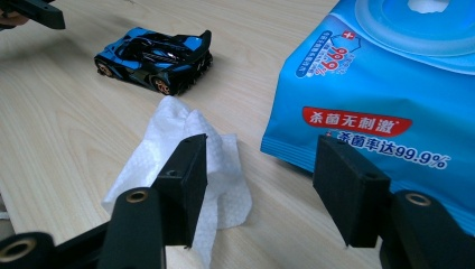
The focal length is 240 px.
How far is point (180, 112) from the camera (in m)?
0.173
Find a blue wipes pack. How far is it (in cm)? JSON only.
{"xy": [376, 83], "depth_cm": 11.7}
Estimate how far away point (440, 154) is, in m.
0.108
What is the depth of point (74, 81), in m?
0.283
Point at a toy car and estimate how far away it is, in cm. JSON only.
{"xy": [159, 61], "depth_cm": 23.3}
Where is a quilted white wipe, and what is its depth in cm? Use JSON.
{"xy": [177, 122], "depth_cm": 16.4}
